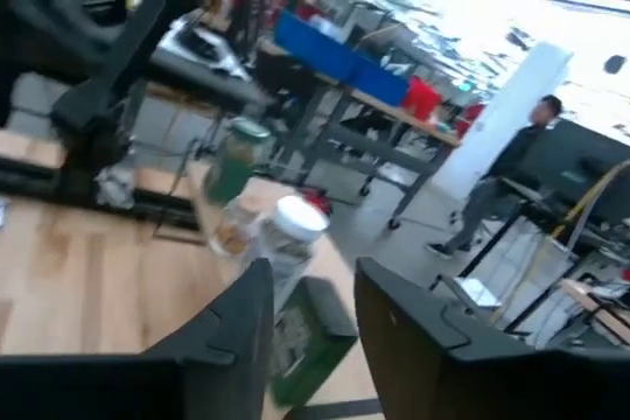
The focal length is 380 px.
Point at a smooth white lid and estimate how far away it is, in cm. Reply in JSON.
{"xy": [300, 219], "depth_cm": 30.7}
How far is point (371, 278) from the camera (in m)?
0.092
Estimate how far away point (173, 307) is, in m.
0.510
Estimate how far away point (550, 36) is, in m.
4.377
